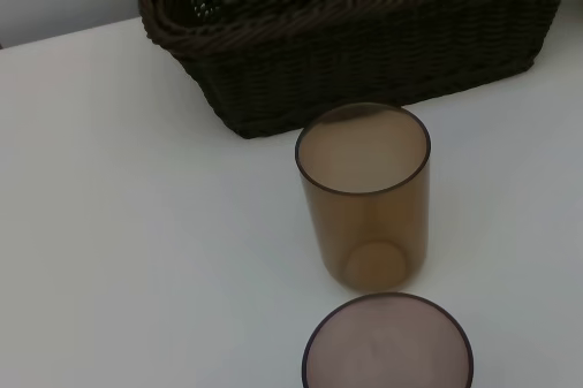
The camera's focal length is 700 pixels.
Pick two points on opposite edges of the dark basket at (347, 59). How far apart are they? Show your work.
Actual span ≈ 25.3 cm
Opposite edges: (184, 69), (528, 69)
Span in pixels = 528 - 184 = 344 px
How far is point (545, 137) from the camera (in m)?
0.497
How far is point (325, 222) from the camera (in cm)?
36.7
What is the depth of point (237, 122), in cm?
48.5
